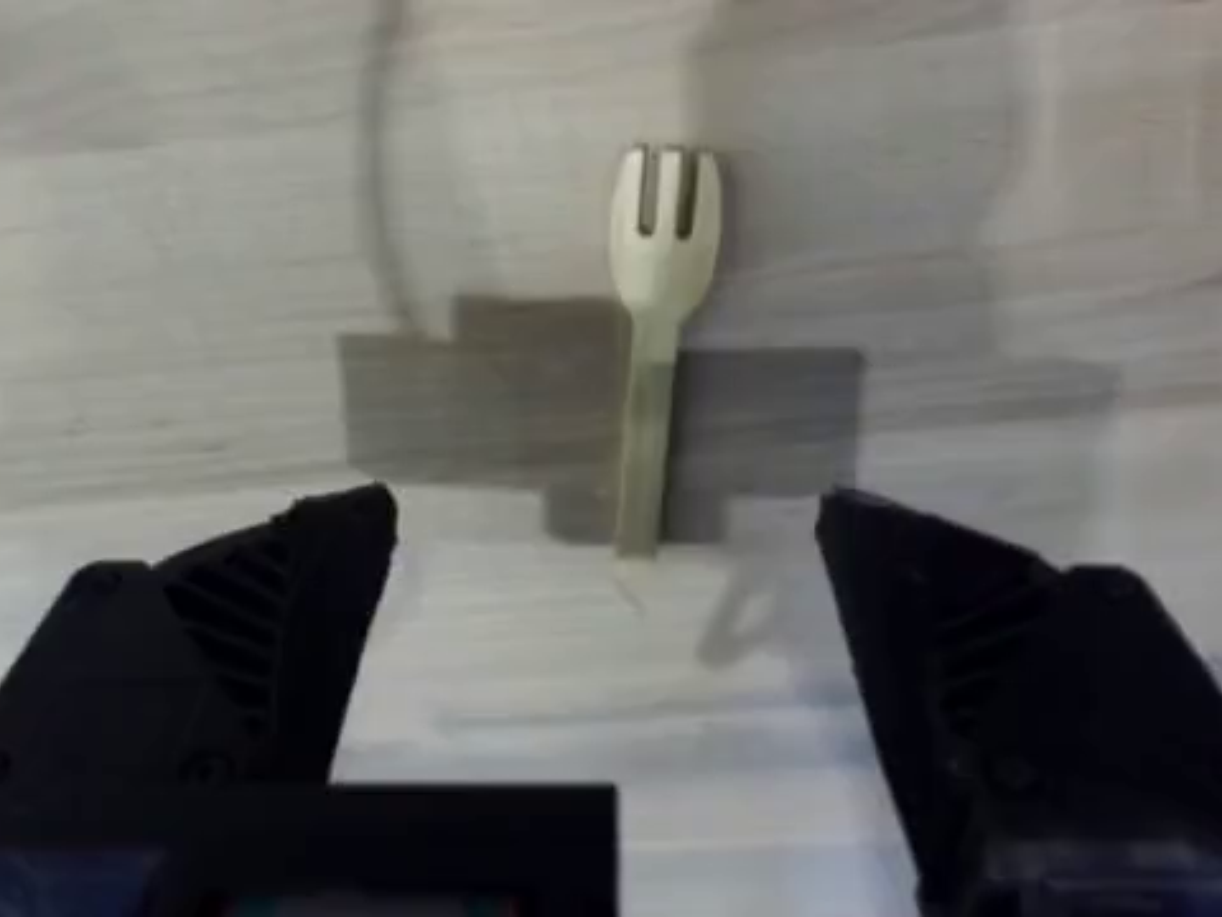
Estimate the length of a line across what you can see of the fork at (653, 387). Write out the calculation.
Actual size ≈ 10.6 cm
Edge pixels: (642, 557), (671, 145)
Apparent size = sqrt((671 - 642)^2 + (557 - 145)^2) = 413 px
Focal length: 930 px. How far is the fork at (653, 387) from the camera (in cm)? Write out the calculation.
Distance from the camera = focal length * actual size / apparent size = 930 * 10.6 / 413 = 23.9 cm
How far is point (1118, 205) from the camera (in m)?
0.21
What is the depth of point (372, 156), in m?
0.21
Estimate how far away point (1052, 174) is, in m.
0.20
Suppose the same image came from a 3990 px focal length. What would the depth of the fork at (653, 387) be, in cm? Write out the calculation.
Distance from the camera = focal length * actual size / apparent size = 3990 * 10.6 / 413 = 102.4 cm
